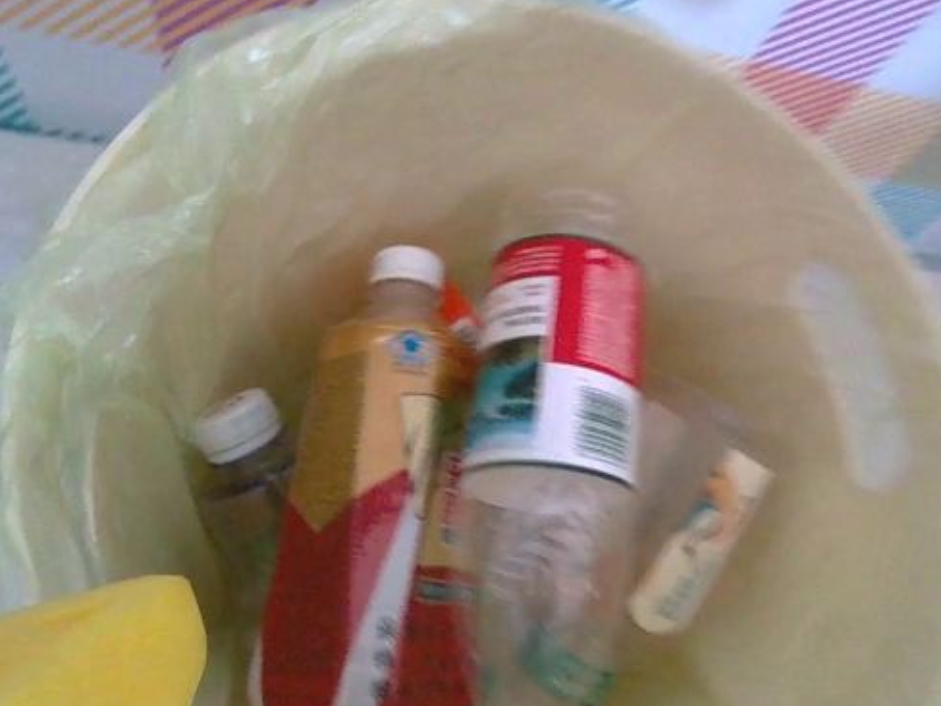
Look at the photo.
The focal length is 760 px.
<question>If we keep only the pixel columns to the left of the white cap @ x=240, y=423's center, is the bottle @ x=552, y=442's center kept?
[1] yes
[2] no</question>
<answer>2</answer>
<question>Sliding the bottle @ x=552, y=442 away from the white cap @ x=240, y=423? Push it right or left, as the camera sees it?
[1] left
[2] right</question>
<answer>2</answer>
